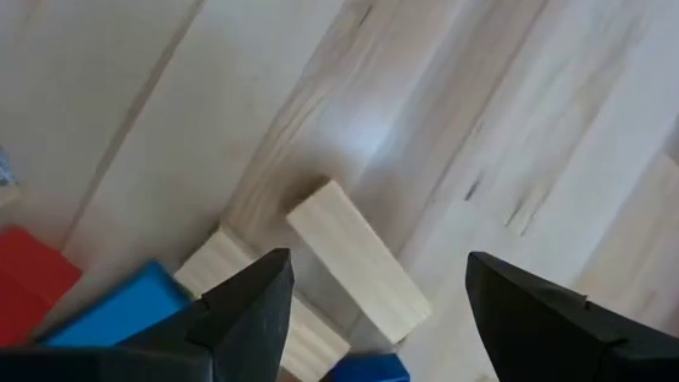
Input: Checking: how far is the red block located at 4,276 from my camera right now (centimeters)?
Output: 12.9
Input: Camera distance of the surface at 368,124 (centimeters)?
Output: 17.0
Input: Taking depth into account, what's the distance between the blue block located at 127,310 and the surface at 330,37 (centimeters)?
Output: 13.0
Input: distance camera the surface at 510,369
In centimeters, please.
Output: 8.2
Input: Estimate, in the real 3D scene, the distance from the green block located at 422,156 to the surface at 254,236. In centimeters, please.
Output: not in the image
